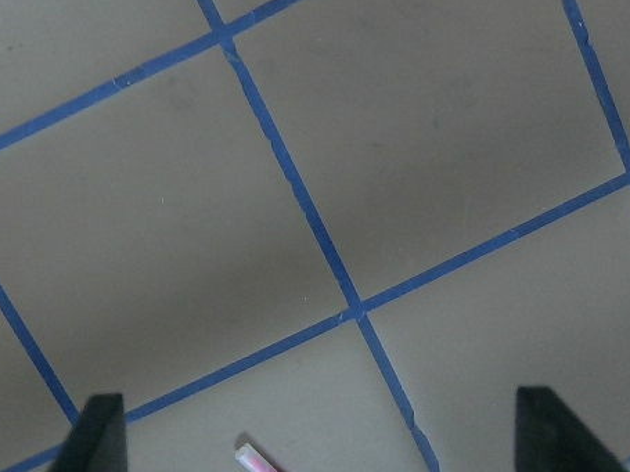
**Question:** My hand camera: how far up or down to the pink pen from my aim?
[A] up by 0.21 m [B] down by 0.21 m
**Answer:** B

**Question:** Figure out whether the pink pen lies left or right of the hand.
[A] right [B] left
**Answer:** B

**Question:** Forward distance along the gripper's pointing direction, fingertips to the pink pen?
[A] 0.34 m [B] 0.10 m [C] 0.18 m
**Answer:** A

